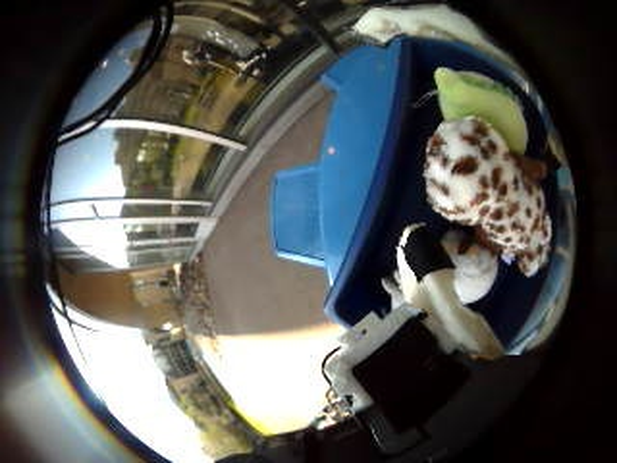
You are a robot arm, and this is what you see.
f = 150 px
Kindly provide the distance between the spot at (301, 128) and the spot at (282, 299). Give it in metres. Number only.
1.7
Checking: how far is the spot at (286, 217) from my camera right now? Give it in metres. Number only.
0.8
How far away does the spot at (201, 141) sit from the point where this was shot? Give it in metres. Number only.
1.2
